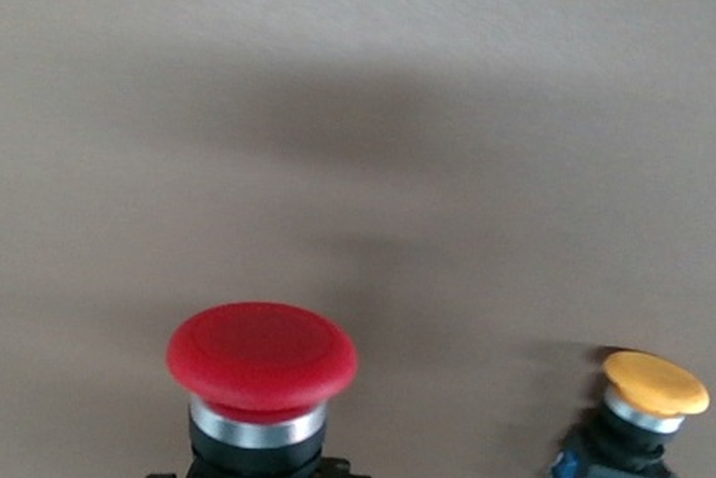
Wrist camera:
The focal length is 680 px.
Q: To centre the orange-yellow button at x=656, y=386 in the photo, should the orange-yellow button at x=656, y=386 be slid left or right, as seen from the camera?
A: left
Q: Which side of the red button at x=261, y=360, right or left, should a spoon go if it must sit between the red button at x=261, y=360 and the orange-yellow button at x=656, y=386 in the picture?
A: right
